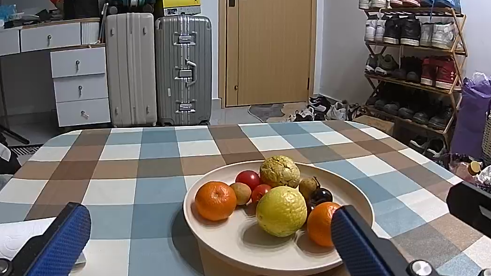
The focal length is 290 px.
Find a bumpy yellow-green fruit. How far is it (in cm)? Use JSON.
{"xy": [279, 169], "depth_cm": 36.1}
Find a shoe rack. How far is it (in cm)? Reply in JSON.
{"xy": [451, 95], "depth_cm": 128.5}
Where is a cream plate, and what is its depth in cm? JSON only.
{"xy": [237, 239], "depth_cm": 29.1}
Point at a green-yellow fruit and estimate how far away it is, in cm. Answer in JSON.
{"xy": [281, 209], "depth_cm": 27.2}
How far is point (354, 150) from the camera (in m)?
0.529
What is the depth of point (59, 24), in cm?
171.0
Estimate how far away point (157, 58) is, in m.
1.911
